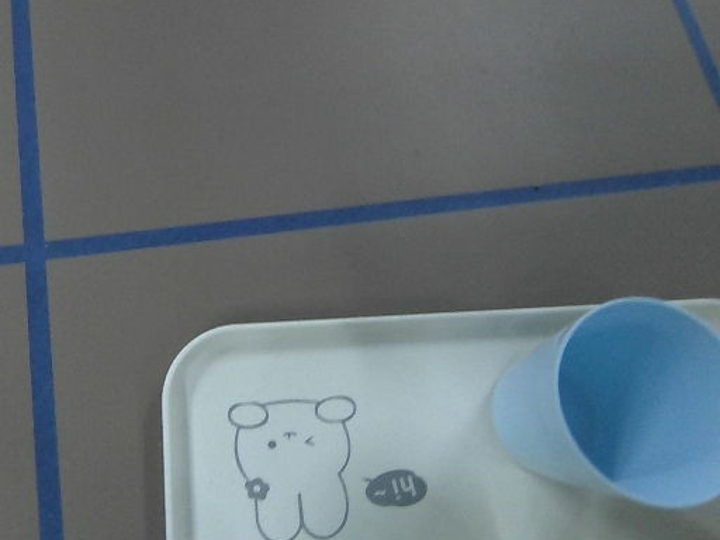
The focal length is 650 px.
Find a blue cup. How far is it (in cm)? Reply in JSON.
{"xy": [609, 409], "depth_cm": 30.1}
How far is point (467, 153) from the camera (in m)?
0.358
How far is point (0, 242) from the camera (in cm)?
32.3
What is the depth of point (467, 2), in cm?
39.1
